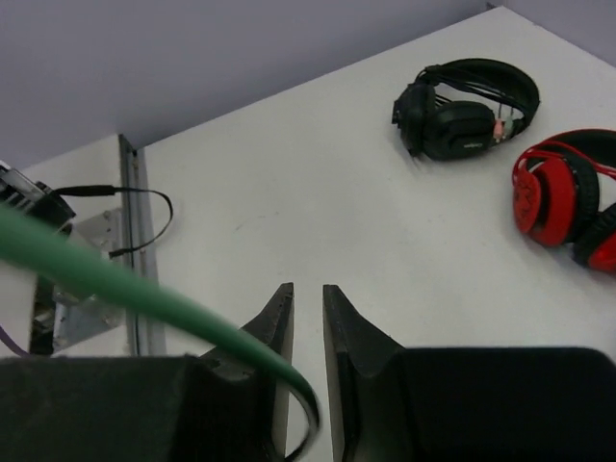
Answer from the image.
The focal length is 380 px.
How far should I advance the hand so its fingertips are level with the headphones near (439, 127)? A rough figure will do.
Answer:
Something like 31 centimetres.
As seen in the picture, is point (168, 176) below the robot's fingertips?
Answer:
No.
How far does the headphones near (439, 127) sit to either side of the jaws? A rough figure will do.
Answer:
It's 15 centimetres to the right.
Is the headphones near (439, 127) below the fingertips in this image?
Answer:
No.
